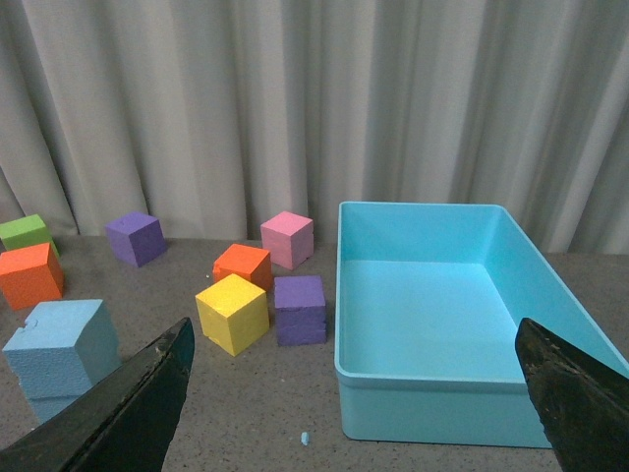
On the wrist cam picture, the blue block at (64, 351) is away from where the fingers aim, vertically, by 0.17 m down.
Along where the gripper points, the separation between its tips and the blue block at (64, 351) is 0.16 m.
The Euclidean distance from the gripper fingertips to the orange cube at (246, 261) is 0.44 m.
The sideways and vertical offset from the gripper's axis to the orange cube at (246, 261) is 0.10 m to the left and 0.22 m down.
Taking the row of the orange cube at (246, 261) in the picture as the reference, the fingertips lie below it.
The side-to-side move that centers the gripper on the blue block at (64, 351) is 0.22 m to the left.
